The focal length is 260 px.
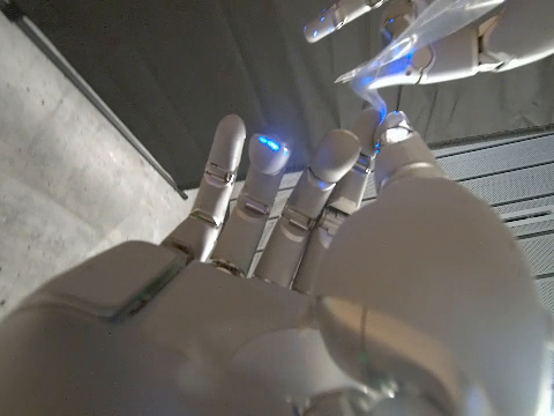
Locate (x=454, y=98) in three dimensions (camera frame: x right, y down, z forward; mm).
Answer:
(478, -270, 670)

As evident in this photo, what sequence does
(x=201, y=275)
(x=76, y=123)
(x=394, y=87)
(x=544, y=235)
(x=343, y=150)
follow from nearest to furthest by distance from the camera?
(x=201, y=275)
(x=343, y=150)
(x=394, y=87)
(x=76, y=123)
(x=544, y=235)

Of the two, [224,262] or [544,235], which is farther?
[544,235]

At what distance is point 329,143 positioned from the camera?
0.10m

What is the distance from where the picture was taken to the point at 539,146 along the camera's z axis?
1.42 metres

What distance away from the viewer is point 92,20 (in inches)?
21.09

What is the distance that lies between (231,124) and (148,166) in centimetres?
101.7

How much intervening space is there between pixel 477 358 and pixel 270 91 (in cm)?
67.4

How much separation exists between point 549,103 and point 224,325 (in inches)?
40.86

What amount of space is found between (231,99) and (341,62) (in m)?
0.28

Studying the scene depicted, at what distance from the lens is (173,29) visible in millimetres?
544

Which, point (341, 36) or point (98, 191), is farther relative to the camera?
point (98, 191)

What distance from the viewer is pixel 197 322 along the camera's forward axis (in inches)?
2.39

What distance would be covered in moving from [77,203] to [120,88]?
0.29m

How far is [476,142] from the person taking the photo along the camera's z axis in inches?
31.03

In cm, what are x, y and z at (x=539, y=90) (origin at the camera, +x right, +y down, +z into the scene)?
(70.1, -28.8, 65.1)

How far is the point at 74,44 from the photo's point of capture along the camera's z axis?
0.57 m

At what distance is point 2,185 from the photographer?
1.765 feet

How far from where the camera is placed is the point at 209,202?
0.390 feet

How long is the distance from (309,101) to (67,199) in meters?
0.65

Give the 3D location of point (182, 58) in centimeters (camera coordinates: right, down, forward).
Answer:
(-20.4, -30.3, 58.9)

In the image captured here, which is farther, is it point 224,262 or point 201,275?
point 224,262

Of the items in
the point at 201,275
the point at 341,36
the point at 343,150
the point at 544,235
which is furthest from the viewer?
the point at 544,235
